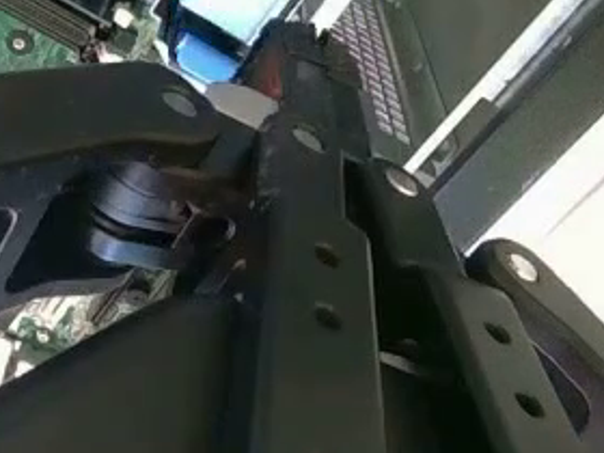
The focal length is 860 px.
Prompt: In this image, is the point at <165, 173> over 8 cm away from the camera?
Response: Yes

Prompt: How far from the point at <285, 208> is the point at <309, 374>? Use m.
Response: 0.026 m

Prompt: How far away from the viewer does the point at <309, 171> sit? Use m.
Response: 0.109 m

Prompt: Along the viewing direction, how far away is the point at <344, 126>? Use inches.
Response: 5.3 in

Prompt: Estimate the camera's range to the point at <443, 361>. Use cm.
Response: 9.5 cm

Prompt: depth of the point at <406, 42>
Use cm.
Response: 32.0 cm

